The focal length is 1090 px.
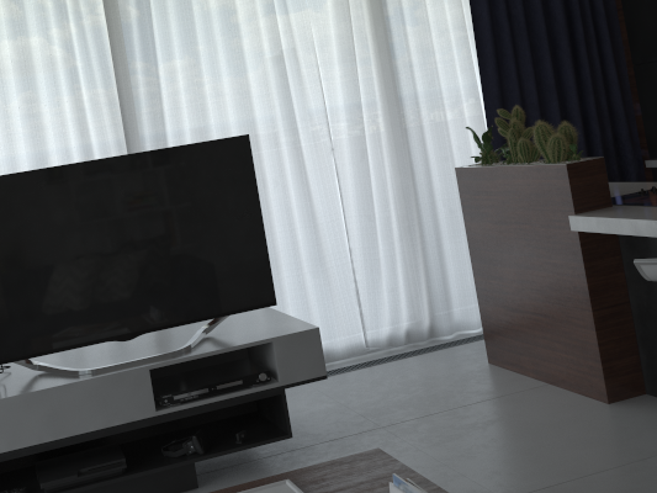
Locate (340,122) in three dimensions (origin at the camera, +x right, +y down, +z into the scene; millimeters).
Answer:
(69, -679, 5965)

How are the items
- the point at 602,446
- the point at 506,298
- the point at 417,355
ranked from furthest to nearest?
the point at 417,355 → the point at 506,298 → the point at 602,446

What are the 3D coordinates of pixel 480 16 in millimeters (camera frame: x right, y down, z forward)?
(864, -1300, 6105)

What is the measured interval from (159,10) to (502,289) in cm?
225

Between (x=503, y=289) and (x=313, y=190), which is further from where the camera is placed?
(x=313, y=190)

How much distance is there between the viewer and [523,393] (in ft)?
15.9

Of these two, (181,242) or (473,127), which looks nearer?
(181,242)

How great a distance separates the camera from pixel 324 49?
588cm

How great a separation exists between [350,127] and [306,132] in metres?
0.26

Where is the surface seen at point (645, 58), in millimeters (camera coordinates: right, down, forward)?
(1822, -1079, 6245)

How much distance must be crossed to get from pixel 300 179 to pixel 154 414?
2027 millimetres

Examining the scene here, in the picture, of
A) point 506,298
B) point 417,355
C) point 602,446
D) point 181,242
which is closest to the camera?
point 602,446

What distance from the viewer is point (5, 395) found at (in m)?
4.02

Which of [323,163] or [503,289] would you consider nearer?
[503,289]

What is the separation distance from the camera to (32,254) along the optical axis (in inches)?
164

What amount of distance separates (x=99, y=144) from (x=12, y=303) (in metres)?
1.59

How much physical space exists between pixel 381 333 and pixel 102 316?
7.05 ft

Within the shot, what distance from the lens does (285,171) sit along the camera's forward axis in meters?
5.85

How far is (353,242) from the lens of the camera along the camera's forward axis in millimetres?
6006

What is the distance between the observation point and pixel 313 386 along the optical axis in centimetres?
559

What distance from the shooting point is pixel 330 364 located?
6.02 metres

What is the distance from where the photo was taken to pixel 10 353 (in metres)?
4.16

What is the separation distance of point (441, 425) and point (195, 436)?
102 cm
